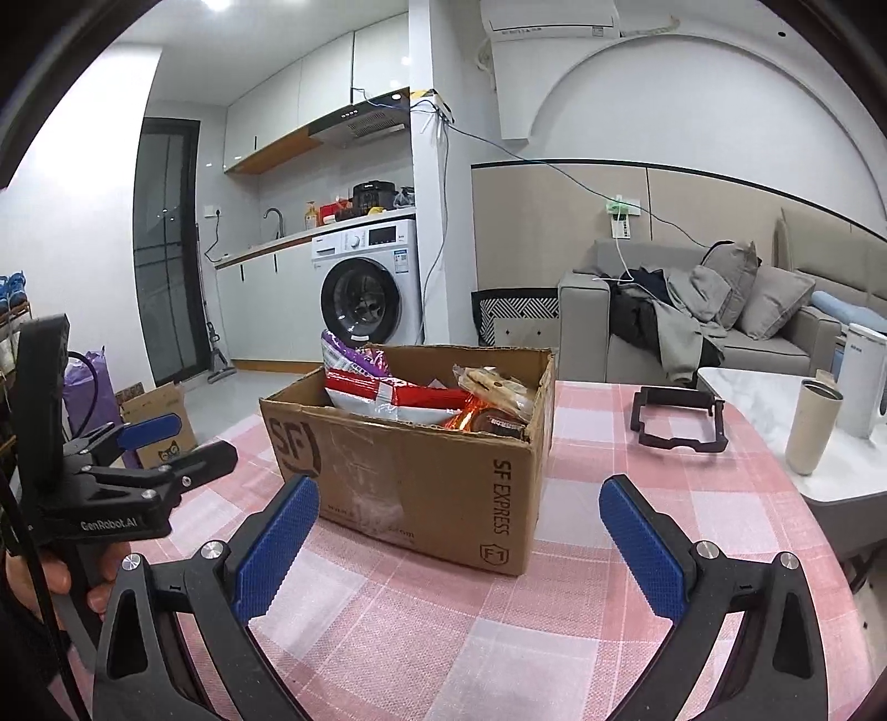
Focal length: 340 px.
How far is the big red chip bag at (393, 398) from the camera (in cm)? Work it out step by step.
Actual span ≈ 8.5 cm
Endpoints: (327, 389), (461, 408)
Apparent span = √((461 − 327)² + (408 − 389)²) = 135 px
Depth = focal length × actual span ÷ apparent span = 340 × 8.5 ÷ 135 = 21.4 cm
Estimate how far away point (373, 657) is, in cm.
13.8
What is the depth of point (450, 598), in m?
0.18
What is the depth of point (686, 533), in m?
0.20
